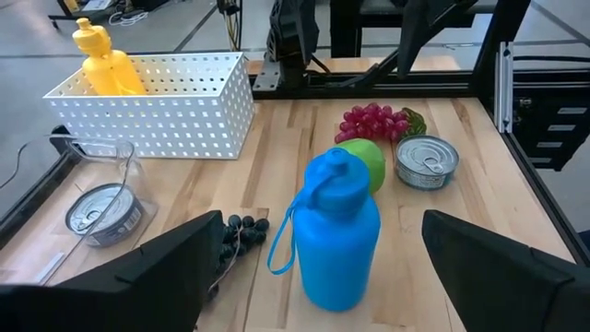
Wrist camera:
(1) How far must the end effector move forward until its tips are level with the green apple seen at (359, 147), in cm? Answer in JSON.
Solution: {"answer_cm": 27.4}
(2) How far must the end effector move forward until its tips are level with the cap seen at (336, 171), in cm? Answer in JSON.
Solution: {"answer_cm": 9.9}
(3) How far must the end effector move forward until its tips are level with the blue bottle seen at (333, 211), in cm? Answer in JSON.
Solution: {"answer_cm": 9.4}
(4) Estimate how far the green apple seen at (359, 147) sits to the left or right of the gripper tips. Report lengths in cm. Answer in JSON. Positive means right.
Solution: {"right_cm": 6.9}
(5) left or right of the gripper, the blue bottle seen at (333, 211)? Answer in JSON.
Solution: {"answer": "right"}
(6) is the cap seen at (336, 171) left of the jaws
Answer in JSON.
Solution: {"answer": false}
